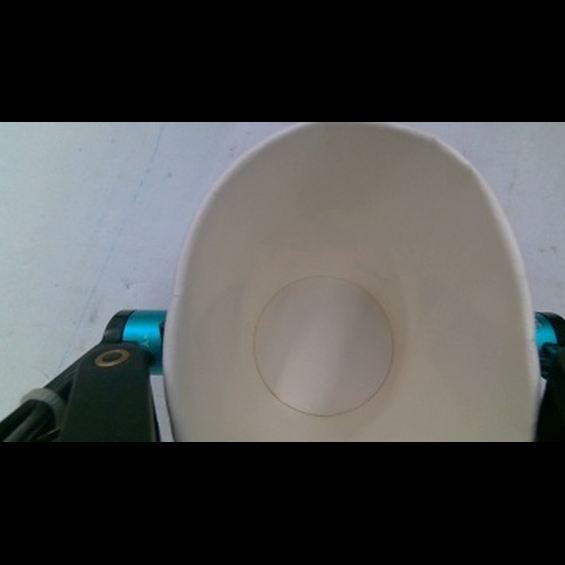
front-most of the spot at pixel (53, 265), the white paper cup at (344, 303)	The white paper cup at (344, 303)
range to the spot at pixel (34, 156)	169 millimeters
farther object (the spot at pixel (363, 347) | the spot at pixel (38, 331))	The spot at pixel (38, 331)
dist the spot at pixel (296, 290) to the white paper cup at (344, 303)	17 millimeters
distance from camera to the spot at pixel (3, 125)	175 millimeters
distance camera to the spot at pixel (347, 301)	119 millimeters
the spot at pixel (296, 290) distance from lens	123 millimeters
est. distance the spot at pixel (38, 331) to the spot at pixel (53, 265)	29 millimeters
